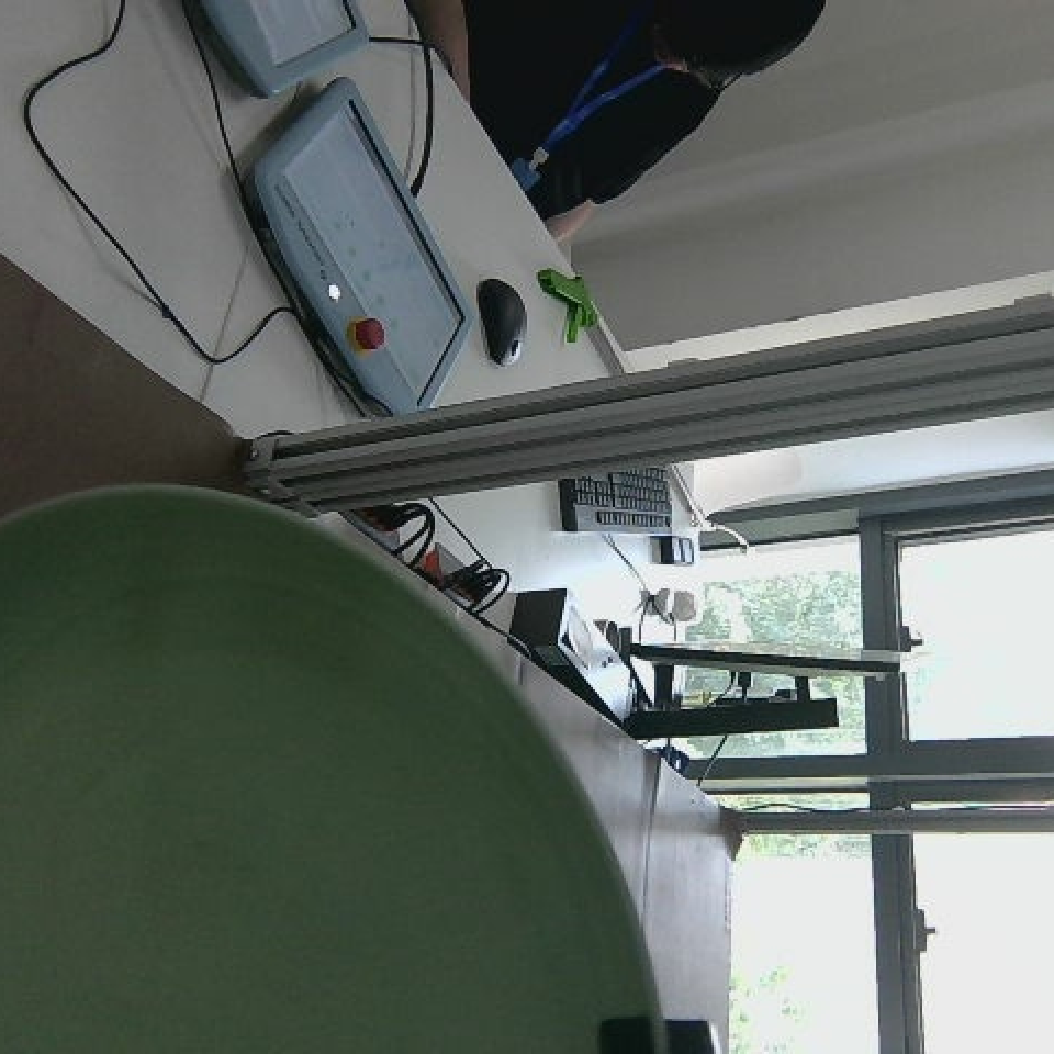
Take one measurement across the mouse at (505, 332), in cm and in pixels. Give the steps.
True size ≈ 10.5 cm
Opposite edges: (496, 279), (511, 363)
Size in the image = sqrt((511 - 496)^2 + (363 - 279)^2) = 85 px
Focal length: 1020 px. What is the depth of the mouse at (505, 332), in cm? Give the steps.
Depth = focal length * true size / size in the image = 1020 * 10.5 / 85 = 126.0 cm
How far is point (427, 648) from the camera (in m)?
0.208
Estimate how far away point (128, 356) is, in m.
0.616
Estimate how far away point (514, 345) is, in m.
1.290
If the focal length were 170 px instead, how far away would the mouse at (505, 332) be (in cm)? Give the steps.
Depth = focal length * true size / size in the image = 170 * 10.5 / 85 = 21.0 cm
